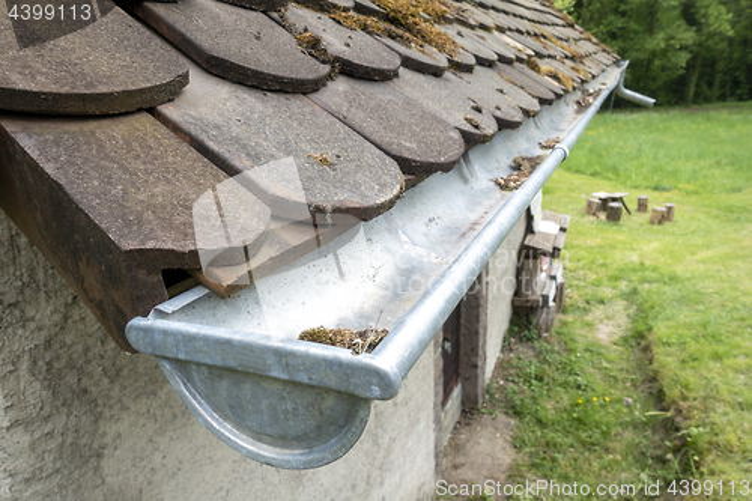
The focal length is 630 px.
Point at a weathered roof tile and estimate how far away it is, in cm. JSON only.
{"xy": [283, 139], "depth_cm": 39.5}
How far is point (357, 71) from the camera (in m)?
0.533
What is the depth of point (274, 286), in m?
0.352
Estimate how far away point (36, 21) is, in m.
0.350
